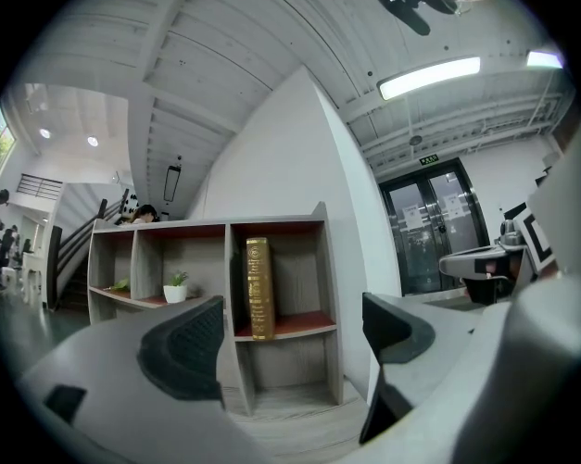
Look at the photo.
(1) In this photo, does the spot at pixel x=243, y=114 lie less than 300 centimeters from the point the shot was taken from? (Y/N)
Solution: Y
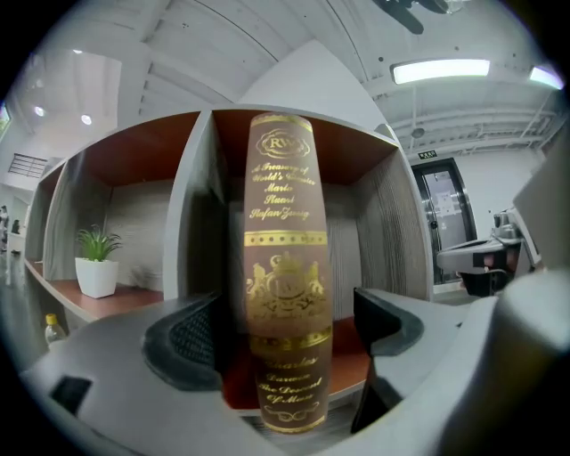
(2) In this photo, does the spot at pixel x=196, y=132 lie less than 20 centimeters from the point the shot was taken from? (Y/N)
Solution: Y
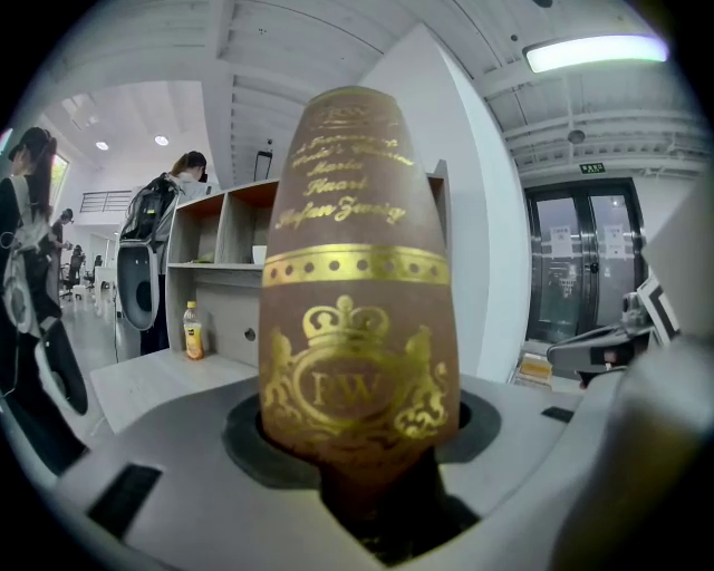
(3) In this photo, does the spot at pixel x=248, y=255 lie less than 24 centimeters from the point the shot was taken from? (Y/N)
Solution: N
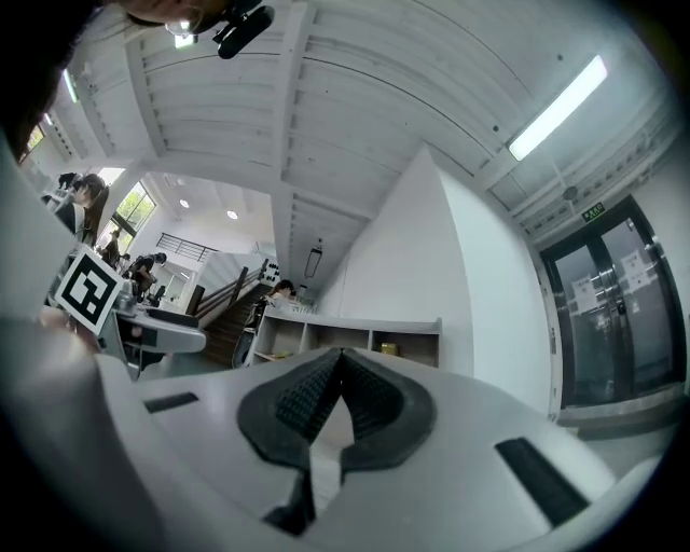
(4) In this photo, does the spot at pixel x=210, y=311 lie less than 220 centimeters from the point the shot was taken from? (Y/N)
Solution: N
